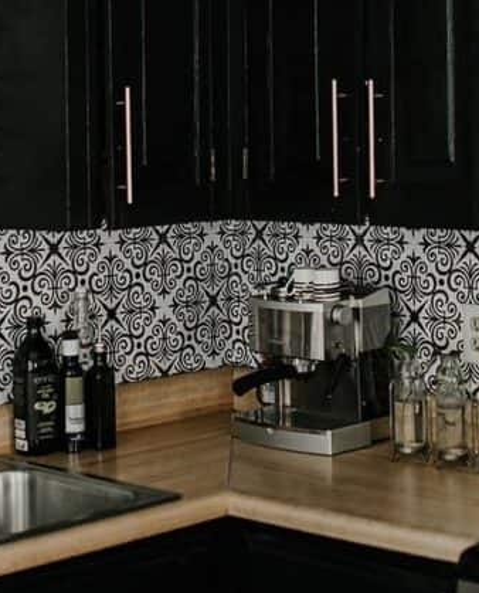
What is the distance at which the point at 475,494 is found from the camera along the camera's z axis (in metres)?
2.96

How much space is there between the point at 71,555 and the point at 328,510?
1.45ft

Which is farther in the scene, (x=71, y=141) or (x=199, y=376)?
(x=199, y=376)

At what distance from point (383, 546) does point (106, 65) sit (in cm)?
103

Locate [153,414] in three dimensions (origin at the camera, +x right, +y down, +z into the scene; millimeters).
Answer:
(-186, 255, 3652)

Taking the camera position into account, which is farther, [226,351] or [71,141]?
[226,351]

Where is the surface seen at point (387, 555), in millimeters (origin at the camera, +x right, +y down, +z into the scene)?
(244, 424, 2794)

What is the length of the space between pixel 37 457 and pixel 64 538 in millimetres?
577

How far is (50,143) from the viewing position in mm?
3136

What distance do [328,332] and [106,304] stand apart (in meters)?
0.54

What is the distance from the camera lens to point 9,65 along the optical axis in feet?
10.5

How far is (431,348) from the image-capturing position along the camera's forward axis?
3.49m

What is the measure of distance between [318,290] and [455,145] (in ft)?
1.67

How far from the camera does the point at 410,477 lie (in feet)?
10.2

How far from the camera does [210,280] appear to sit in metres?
3.79

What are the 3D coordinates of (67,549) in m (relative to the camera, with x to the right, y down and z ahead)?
(-0.28, 0.41, 2.74)

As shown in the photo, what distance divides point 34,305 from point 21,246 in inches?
5.0

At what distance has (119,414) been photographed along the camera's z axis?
3.59 metres

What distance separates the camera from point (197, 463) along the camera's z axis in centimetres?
327

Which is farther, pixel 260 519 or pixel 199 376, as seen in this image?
pixel 199 376

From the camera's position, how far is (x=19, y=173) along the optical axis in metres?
3.21
